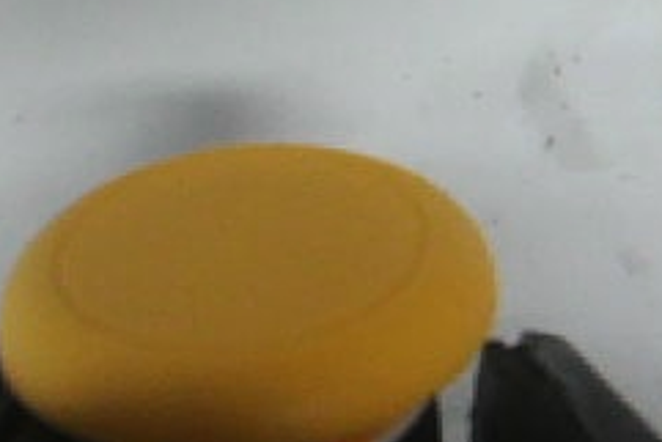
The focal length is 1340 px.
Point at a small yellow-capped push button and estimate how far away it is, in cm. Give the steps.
Pixel: (243, 311)
Edges: (1, 314), (493, 314)
Size in pixels = 493 - 1 = 492 px
Physical size ≈ 3.7 cm
Depth = focal length · physical size / size in pixels = 1340 · 3.7 / 492 = 10.1 cm
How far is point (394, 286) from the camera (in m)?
0.101
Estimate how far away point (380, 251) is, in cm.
10.6
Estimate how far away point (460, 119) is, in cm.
17.4
